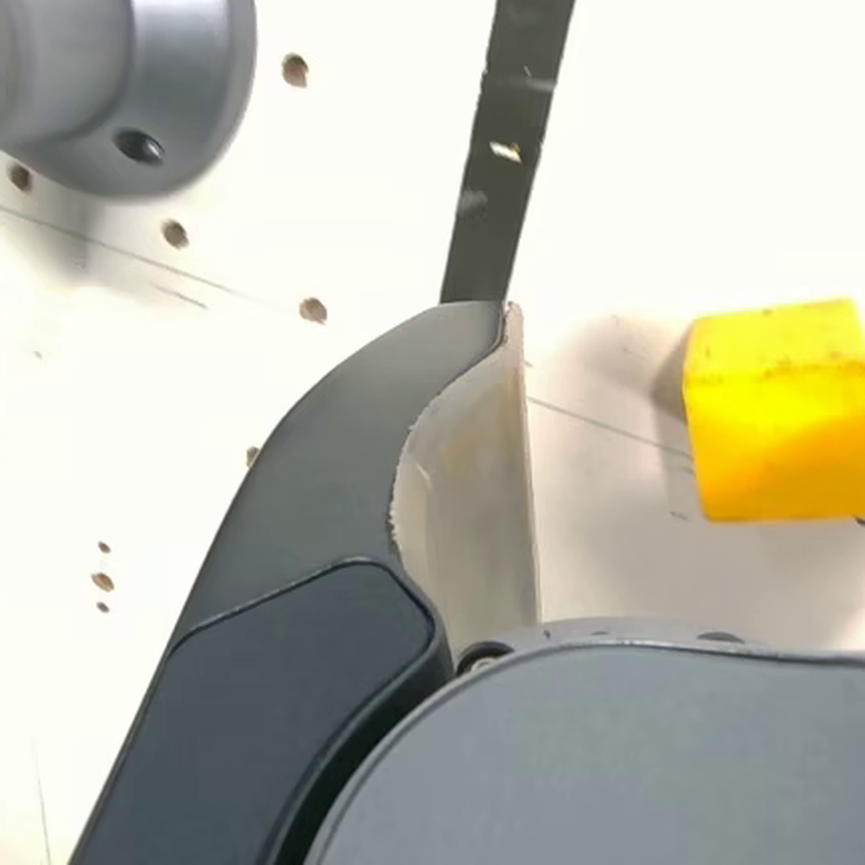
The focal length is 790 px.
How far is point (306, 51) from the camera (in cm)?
21.0
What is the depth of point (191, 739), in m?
0.06
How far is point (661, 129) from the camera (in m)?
0.19
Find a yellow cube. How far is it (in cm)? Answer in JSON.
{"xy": [779, 408], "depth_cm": 17.4}
